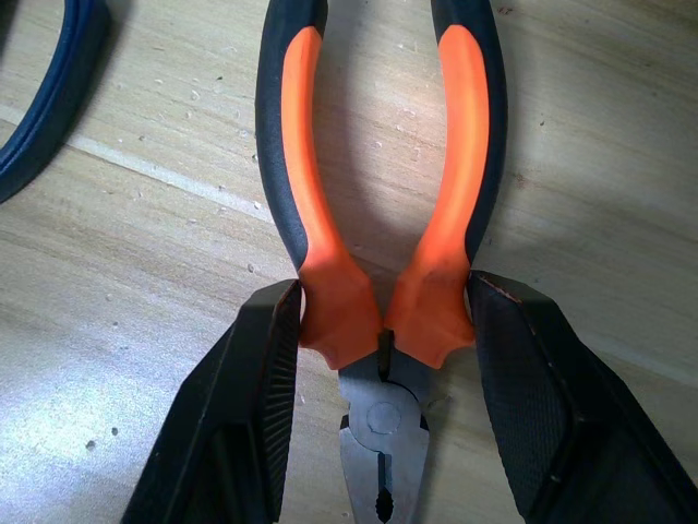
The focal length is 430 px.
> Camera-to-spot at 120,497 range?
approximately 116 millimetres
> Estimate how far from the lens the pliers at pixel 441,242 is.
approximately 96 millimetres
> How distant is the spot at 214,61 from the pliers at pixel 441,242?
approximately 80 millimetres
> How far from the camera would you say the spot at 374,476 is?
approximately 102 millimetres
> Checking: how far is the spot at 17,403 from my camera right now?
approximately 117 millimetres
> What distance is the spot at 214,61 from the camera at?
approximately 118 millimetres
